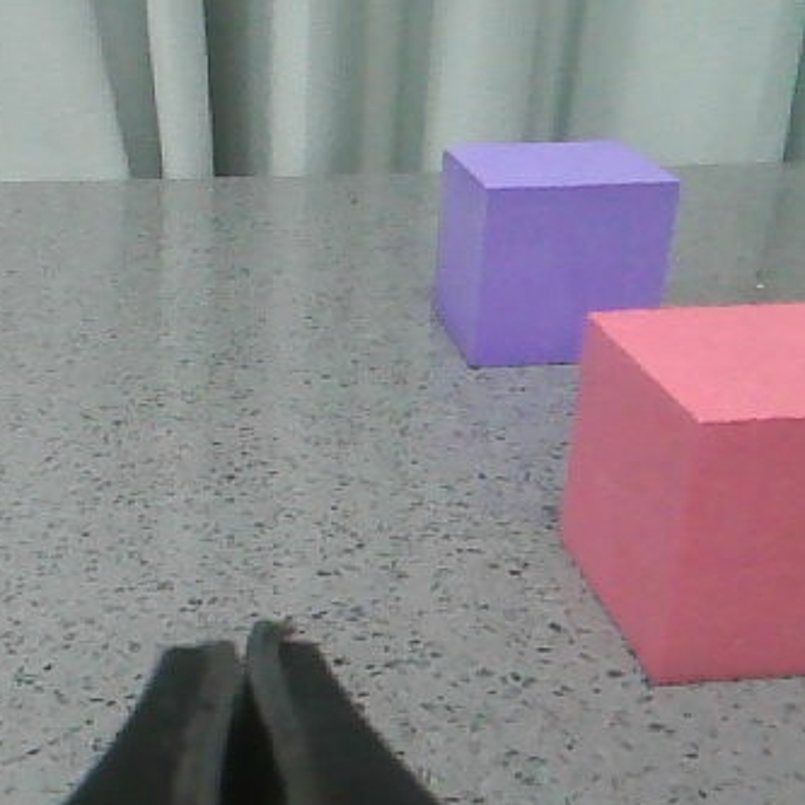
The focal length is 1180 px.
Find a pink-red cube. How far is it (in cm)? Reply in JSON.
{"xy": [779, 470], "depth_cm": 22.1}
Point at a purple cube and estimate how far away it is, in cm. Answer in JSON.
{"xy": [554, 228], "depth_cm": 36.9}
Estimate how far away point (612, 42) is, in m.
0.64
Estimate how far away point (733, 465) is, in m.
0.22
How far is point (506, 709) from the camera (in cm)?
23.4
